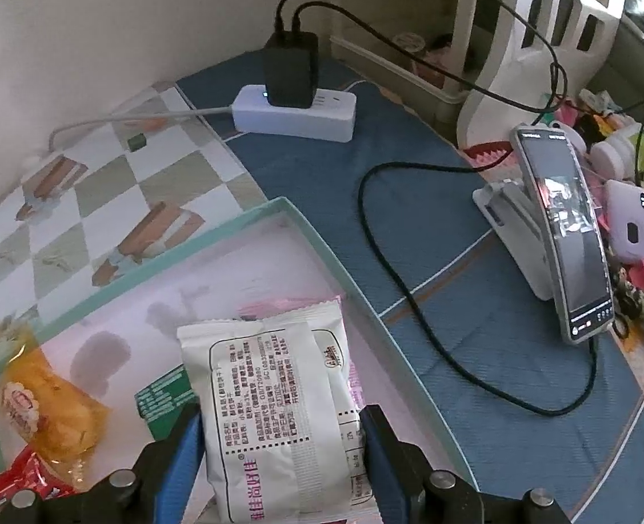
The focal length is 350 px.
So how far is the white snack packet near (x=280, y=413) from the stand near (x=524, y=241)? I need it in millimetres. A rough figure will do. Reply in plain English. The distance separating the white snack packet near (x=280, y=413) and the stand near (x=524, y=241) is roughly 253 millimetres.
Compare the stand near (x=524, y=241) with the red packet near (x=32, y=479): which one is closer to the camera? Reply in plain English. The nearer to the camera, of the stand near (x=524, y=241) and the red packet near (x=32, y=479), is the red packet.
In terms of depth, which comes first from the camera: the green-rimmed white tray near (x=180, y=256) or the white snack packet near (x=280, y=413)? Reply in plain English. Between the green-rimmed white tray near (x=180, y=256) and the white snack packet near (x=280, y=413), the one closer to the camera is the white snack packet.
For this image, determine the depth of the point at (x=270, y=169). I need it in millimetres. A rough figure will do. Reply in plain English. The distance from the camera to the point at (x=270, y=169) comes out to 303 millimetres.
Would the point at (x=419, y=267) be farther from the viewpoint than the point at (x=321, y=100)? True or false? false
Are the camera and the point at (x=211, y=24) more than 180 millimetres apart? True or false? true
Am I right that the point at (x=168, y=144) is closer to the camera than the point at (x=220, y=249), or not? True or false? false
